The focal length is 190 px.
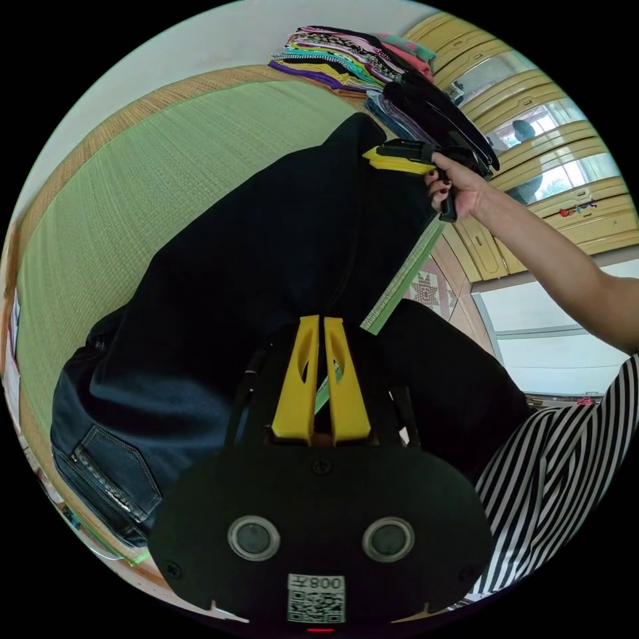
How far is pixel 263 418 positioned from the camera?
0.065 m

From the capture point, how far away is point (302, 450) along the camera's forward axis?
0.051 meters

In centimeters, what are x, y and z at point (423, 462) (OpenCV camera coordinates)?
(3.2, 4.4, 4.5)

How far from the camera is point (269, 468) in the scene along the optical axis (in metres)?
0.046

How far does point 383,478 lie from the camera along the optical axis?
0.043 metres

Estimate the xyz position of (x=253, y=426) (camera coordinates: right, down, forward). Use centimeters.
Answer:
(-2.6, 3.8, 6.2)

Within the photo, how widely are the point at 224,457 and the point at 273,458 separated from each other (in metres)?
0.017

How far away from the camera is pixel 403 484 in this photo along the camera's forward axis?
40 millimetres

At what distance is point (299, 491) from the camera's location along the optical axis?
40mm

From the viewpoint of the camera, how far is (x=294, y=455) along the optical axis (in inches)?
1.94

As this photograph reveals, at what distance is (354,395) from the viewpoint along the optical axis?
0.245 ft

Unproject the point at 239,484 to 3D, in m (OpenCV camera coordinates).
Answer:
(-0.025, 0.048, 0.040)

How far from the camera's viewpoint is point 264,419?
65 mm

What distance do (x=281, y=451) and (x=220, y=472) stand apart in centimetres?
2.2
